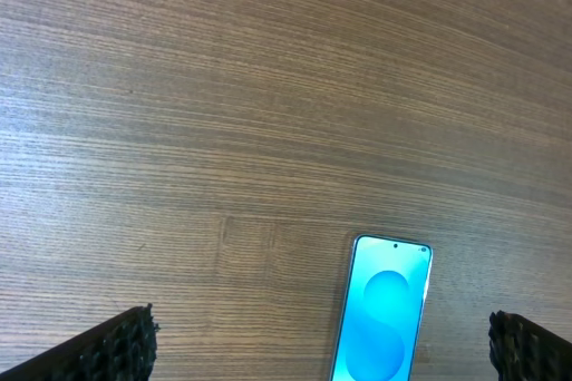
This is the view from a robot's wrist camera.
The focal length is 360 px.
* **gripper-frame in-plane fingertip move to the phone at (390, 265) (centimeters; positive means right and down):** [+5, +10]
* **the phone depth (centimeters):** 29
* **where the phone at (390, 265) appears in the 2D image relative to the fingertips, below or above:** above
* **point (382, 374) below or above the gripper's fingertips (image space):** below
